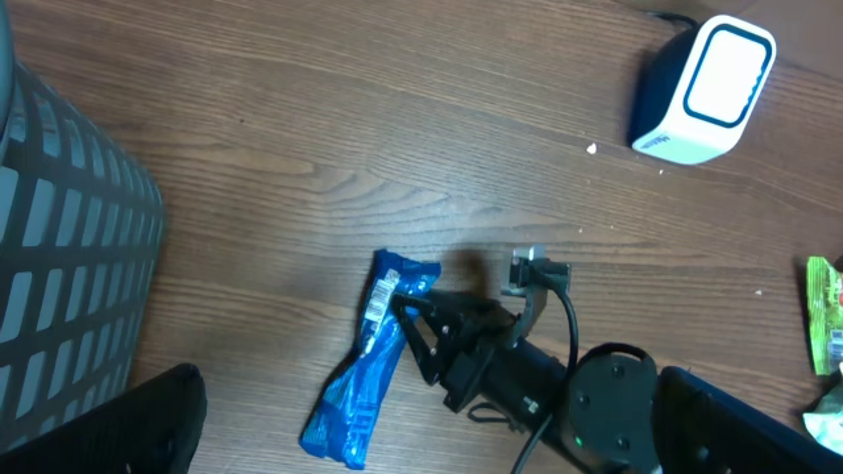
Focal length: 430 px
For pointing at the blue packet at pixel column 344, row 419, the required shift in the wrist image is down.
Lining my fingers up with the blue packet at pixel column 344, row 419 takes a sideways move of 0.067 meters left.
The gripper's remaining advance to be level with the blue packet at pixel column 344, row 419 is 0.186 meters.
